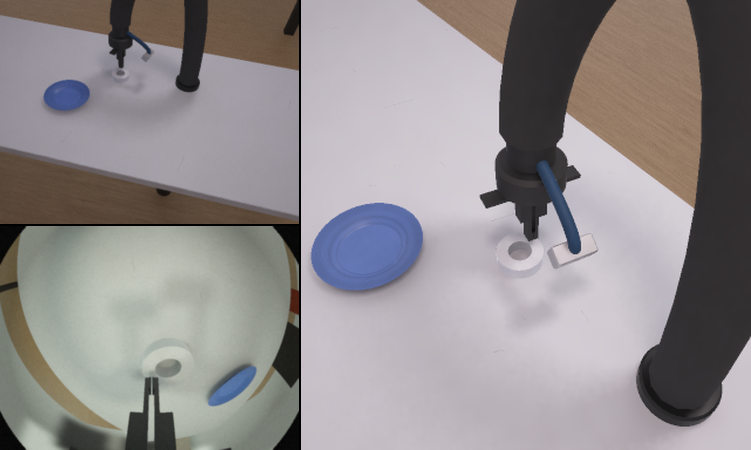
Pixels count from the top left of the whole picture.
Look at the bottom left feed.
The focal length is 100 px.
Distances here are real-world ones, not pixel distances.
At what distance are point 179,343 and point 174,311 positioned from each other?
0.118 feet

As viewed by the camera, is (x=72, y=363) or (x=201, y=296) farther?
(x=72, y=363)

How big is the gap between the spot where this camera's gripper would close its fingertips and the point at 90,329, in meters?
0.097

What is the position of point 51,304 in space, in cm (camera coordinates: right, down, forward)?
(-14.2, -4.9, 9.5)

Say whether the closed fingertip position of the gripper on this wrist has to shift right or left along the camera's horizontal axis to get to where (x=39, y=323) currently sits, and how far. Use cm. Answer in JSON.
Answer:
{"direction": "left", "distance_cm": 20.1}

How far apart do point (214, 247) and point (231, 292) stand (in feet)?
0.194

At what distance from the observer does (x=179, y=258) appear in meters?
0.079

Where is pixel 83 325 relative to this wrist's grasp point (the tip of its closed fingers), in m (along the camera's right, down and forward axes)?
(-0.086, -0.064, 0.001)

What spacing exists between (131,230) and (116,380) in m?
0.210

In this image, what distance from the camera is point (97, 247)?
0.070m

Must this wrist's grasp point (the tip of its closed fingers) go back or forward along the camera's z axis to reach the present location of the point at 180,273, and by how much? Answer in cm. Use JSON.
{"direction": "back", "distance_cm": 2.5}

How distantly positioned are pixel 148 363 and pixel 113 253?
0.127m

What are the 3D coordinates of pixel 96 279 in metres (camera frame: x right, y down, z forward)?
(-0.056, -0.063, 0.088)

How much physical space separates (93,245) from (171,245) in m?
0.083

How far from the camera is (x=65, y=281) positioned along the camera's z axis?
8.4 cm

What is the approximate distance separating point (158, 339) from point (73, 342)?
0.124 m

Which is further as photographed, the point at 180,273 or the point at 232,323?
the point at 232,323

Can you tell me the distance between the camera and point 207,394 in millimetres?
187

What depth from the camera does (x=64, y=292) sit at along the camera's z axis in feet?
0.297

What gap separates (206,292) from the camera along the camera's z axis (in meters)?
0.094

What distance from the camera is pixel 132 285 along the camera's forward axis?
0.093 m

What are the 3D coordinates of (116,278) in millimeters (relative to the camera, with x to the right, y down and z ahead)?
(-34, -60, 89)

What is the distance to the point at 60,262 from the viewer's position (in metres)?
0.070

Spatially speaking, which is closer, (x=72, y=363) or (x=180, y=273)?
(x=180, y=273)

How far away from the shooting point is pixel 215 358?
0.447 ft
